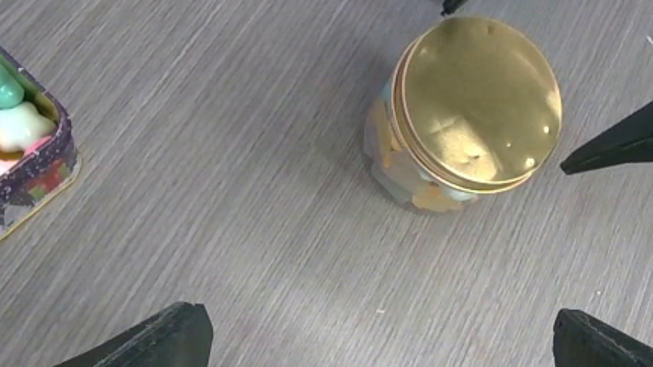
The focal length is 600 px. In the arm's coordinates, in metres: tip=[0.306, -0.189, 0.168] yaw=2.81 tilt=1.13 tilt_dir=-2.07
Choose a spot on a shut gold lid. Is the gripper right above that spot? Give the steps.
Shut gold lid: pixel (481, 103)
Spot straight below the gripper: (281, 349)
Gap right in the picture ≈ 0.077 m
Gap up in the picture ≈ 0.111 m
Picture right, in the arm's axes = (cos(yaw), sin(yaw)) = (cos(2.81), sin(2.81)) = (-0.946, 0.326)
Picture up, in the arm's axes = (-sin(yaw), cos(yaw)) = (-0.326, -0.946)
Move = gap right × picture right + gap up × picture up = 0.077 × (-0.946, 0.326) + 0.111 × (-0.326, -0.946) = (-0.109, -0.080) m
Goal = tip + move = (0.306, -0.189) + (-0.109, -0.080) = (0.197, -0.269) m
Length of the move = √((-0.109)² + (-0.080)²) = 0.135 m
Lined up (within 0.02 m)? 0.135 ≥ 0.02, so no
